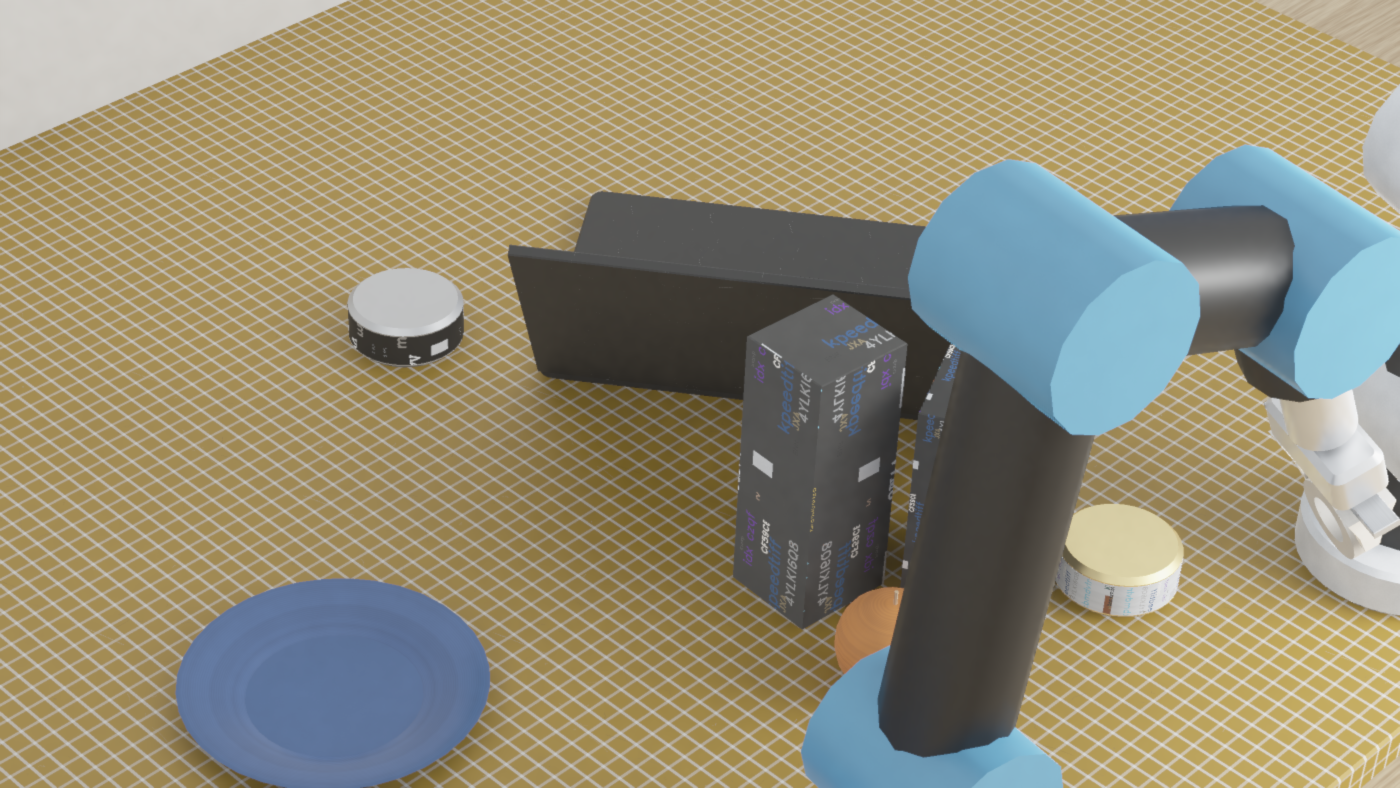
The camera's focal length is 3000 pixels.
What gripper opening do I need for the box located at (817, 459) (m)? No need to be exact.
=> 0.1 m
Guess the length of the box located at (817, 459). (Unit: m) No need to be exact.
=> 0.2 m
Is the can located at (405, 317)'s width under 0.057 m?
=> Nope
